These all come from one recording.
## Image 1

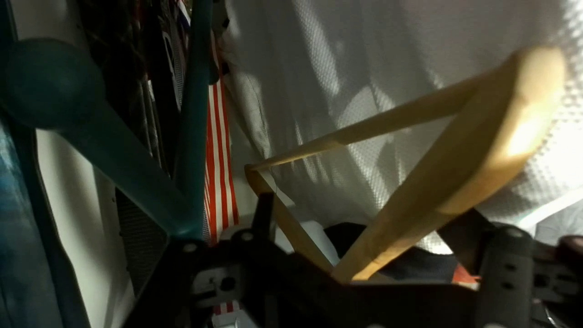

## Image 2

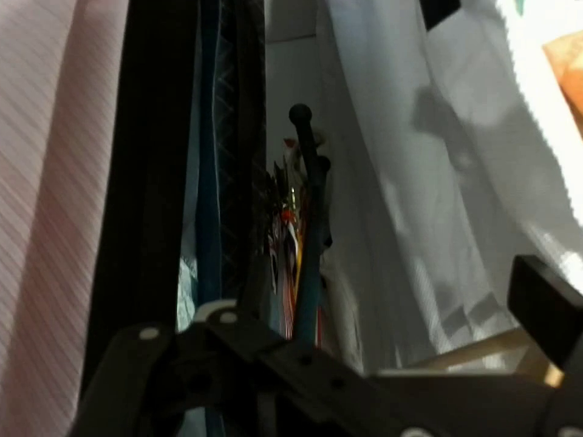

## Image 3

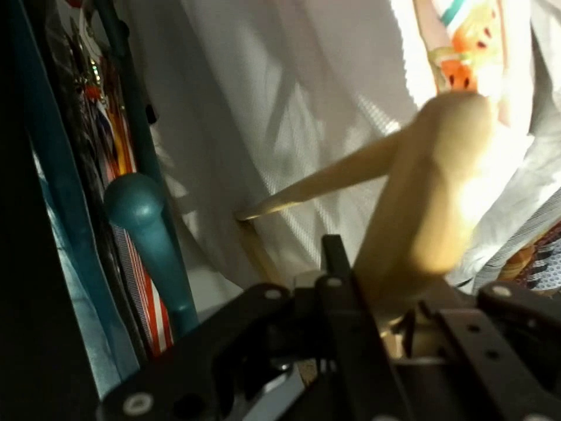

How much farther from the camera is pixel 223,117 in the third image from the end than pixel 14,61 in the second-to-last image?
10in.
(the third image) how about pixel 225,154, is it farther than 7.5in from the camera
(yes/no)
Yes.
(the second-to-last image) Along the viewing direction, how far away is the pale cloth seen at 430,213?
13in.
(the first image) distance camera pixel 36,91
4in.
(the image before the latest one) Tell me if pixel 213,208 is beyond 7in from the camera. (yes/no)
Yes.
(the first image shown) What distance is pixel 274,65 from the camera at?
14in.
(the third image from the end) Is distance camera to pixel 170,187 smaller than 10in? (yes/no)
Yes.
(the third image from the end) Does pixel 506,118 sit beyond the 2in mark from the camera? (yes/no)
Yes.
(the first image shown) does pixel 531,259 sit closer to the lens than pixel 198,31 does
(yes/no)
Yes.
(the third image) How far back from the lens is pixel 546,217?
12in.
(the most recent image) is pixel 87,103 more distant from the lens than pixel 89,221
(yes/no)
Yes.
